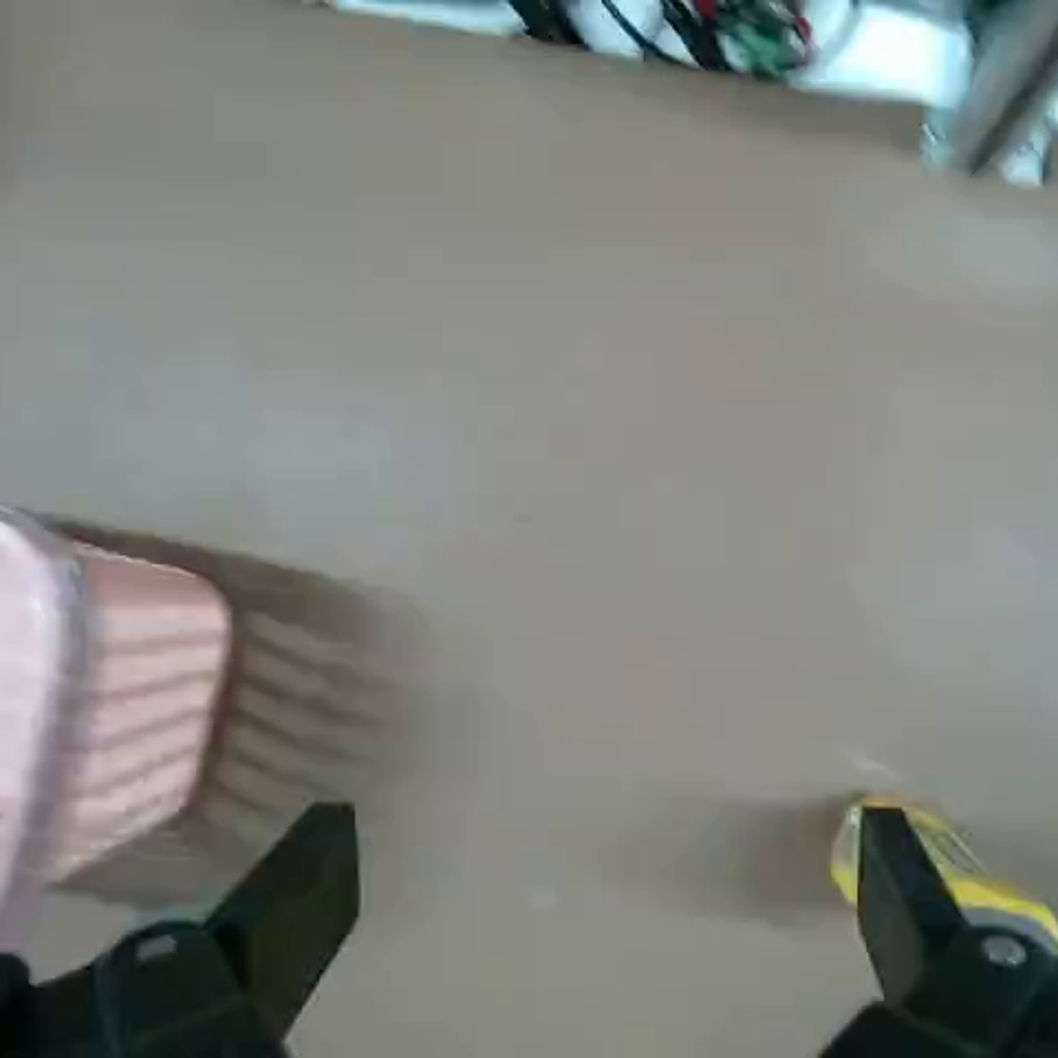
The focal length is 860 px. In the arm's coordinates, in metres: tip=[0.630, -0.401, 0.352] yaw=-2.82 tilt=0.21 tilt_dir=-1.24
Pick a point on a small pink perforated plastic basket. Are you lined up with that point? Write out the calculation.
Small pink perforated plastic basket: pixel (89, 651)
Where the gripper would land: (656, 676)
Error right in the image ≈ -0.223 m
Error up in the image ≈ 0.021 m
Image right, in the arm's axes = (cos(yaw), sin(yaw)) = (cos(-2.82), sin(-2.82)) = (-0.949, -0.316)
Image up, in the arm's axes = (-sin(yaw), cos(yaw)) = (0.316, -0.949)
Move = error right × image right + error up × image up = -0.223 × (-0.949, -0.316) + 0.021 × (0.316, -0.949) = (0.218, 0.051) m
Target = tip + move = (0.630, -0.401) + (0.218, 0.051) = (0.848, -0.350) m
Length of the move = √(0.218² + 0.051²) = 0.224 m
Lined up (within 0.02 m)? 0.224 ≥ 0.02, so no
